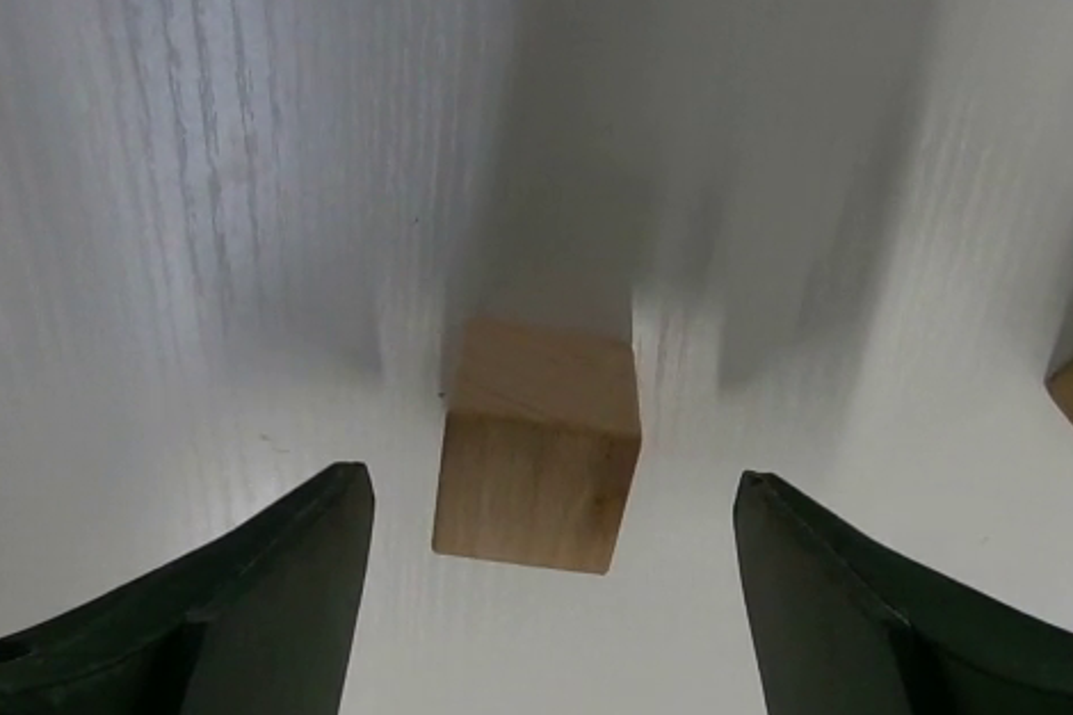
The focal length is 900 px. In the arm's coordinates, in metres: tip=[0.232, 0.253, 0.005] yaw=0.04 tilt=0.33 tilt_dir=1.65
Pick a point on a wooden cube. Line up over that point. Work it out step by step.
Wooden cube: at (542, 428)
Spot straight below the gripper: (545, 491)
Error right in the image ~ 0.000 m
Error up in the image ~ 0.017 m
Image right, in the arm's axes = (cos(yaw), sin(yaw)) = (cos(0.04), sin(0.04)) = (0.999, 0.040)
Image up, in the arm's axes = (-sin(yaw), cos(yaw)) = (-0.040, 0.999)
Move = error right * image right + error up * image up = 0.000 * (0.999, 0.040) + 0.017 * (-0.040, 0.999) = (-0.001, 0.017) m
Target = tip + move = (0.232, 0.253) + (-0.001, 0.017) = (0.231, 0.270) m
Length of the move = sqrt((-0.001)**2 + 0.017**2) = 0.017 m
Lined up before the move (within 0.02 m)? 0.017 < 0.02, so yes
